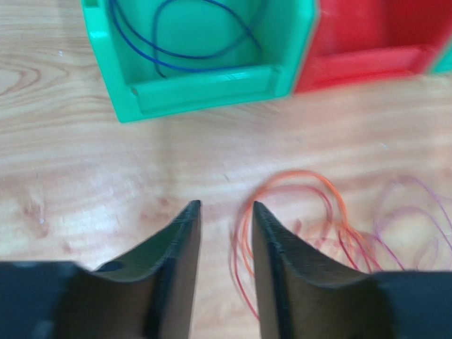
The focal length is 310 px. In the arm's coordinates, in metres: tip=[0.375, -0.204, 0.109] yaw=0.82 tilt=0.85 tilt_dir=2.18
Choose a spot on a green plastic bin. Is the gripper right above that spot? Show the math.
Green plastic bin: at (199, 28)
Spot straight below the gripper: (199, 189)
Gap right in the image ≈ -0.001 m
Gap up in the image ≈ 0.122 m
Image right, in the arm's axes = (cos(yaw), sin(yaw)) = (cos(0.82), sin(0.82)) = (0.682, 0.731)
Image up, in the arm's axes = (-sin(yaw), cos(yaw)) = (-0.731, 0.682)
Move = gap right × image right + gap up × image up = -0.001 × (0.682, 0.731) + 0.122 × (-0.731, 0.682) = (-0.090, 0.082) m
Goal = tip + move = (0.375, -0.204) + (-0.090, 0.082) = (0.285, -0.122) m
Distance to move = √((-0.090)² + 0.082²) = 0.122 m
Lined up (within 0.02 m)? 0.122 ≥ 0.02, so no
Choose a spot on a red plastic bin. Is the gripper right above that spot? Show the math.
Red plastic bin: at (381, 38)
Spot straight below the gripper: (199, 189)
Gap right in the image ≈ 0.159 m
Gap up in the image ≈ 0.130 m
Image right, in the arm's axes = (cos(yaw), sin(yaw)) = (cos(0.82), sin(0.82)) = (0.682, 0.731)
Image up, in the arm's axes = (-sin(yaw), cos(yaw)) = (-0.731, 0.682)
Move = gap right × image right + gap up × image up = 0.159 × (0.682, 0.731) + 0.130 × (-0.731, 0.682) = (0.013, 0.205) m
Goal = tip + move = (0.375, -0.204) + (0.013, 0.205) = (0.388, 0.001) m
Distance to move = √(0.013² + 0.205²) = 0.205 m
Lined up (within 0.02 m)? 0.205 ≥ 0.02, so no
